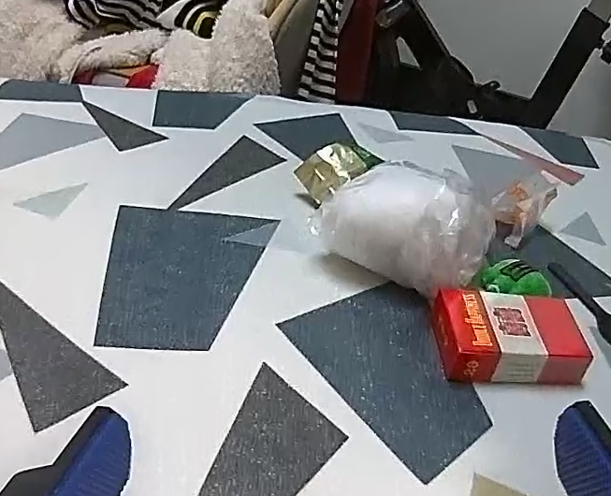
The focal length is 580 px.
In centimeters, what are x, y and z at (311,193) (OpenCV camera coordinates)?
(0.4, -4.2, 44.4)

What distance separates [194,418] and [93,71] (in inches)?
27.82

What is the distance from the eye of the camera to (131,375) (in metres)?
0.279

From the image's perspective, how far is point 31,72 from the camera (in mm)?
825

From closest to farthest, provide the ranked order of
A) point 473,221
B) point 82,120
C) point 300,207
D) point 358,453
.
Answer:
point 358,453, point 473,221, point 300,207, point 82,120

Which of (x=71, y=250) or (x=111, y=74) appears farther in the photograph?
(x=111, y=74)

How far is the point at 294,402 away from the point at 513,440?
0.115m

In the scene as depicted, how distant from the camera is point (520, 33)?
129.0 centimetres

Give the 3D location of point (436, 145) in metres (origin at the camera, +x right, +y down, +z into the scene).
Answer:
(0.139, -0.109, 0.597)

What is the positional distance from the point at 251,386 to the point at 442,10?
1.361m

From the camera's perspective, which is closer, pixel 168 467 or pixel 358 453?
pixel 168 467

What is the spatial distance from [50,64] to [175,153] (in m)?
0.489

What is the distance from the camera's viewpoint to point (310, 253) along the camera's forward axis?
393mm

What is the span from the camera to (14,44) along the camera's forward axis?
2.722 feet

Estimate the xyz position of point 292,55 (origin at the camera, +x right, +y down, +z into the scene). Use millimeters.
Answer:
(-20, -270, 779)

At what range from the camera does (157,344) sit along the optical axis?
0.984ft

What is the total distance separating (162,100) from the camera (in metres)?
0.596

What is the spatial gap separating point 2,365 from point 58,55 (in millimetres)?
704

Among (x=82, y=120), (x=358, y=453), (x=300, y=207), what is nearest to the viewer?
(x=358, y=453)

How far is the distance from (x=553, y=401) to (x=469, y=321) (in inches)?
2.73

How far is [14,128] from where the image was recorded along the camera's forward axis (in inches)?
19.27

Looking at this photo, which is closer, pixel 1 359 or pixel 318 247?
pixel 1 359

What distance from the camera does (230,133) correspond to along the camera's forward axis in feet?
1.780
